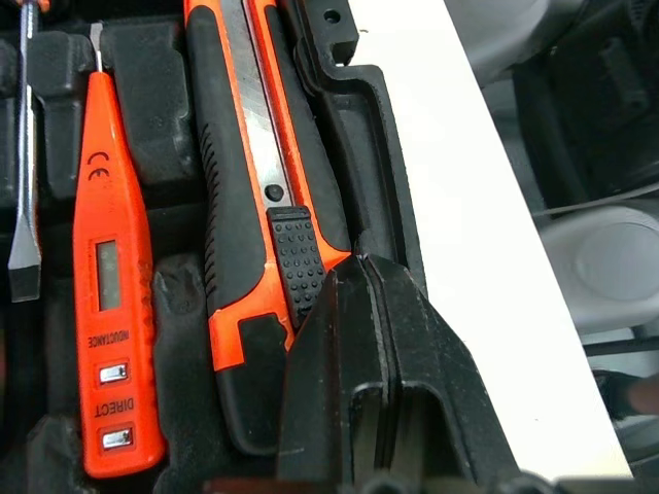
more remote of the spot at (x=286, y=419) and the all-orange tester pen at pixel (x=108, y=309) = The all-orange tester pen at pixel (x=108, y=309).
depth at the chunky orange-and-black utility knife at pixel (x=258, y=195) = 10.2 cm.
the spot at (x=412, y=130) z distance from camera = 14.0 cm.
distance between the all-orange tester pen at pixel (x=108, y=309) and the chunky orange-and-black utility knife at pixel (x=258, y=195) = 4.4 cm.
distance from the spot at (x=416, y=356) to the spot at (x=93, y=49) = 12.2 cm.
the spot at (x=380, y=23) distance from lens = 15.1 cm.
